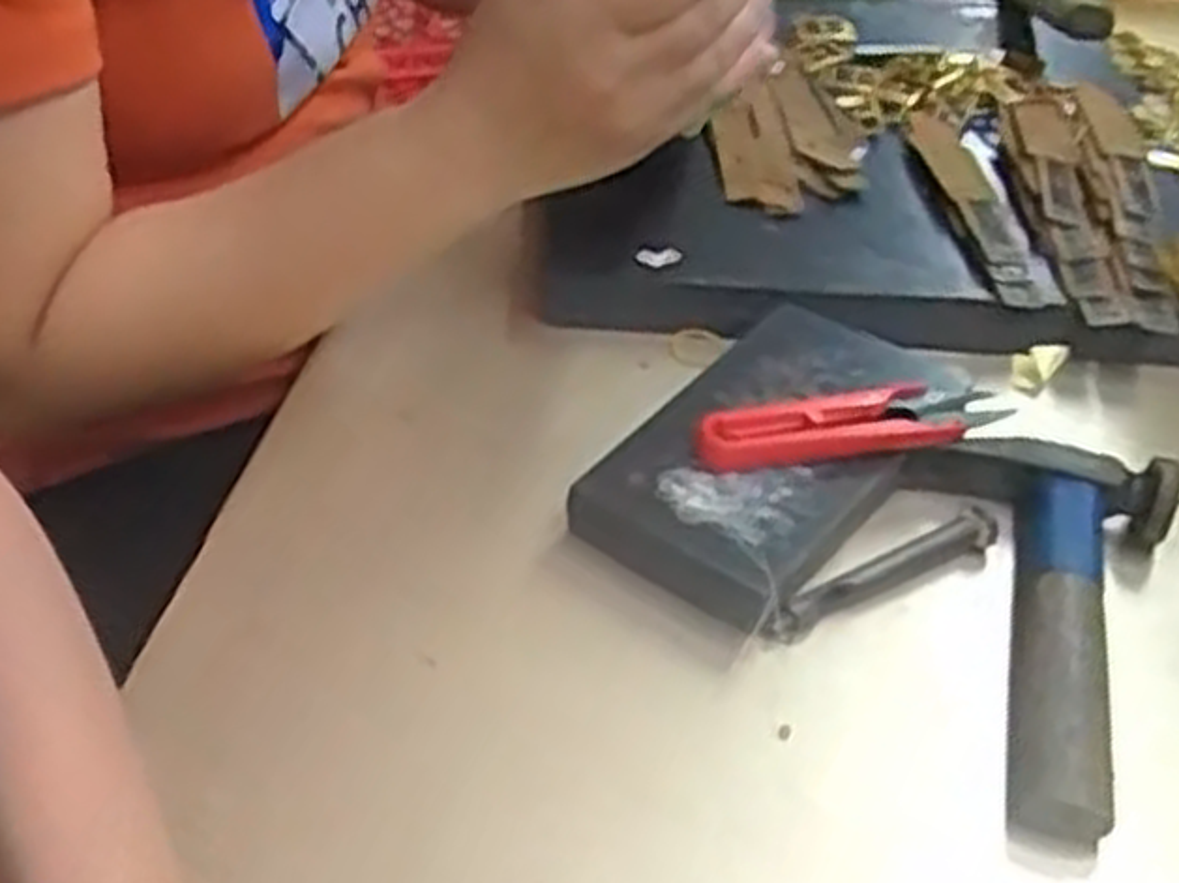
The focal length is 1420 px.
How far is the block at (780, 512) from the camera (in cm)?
52.7
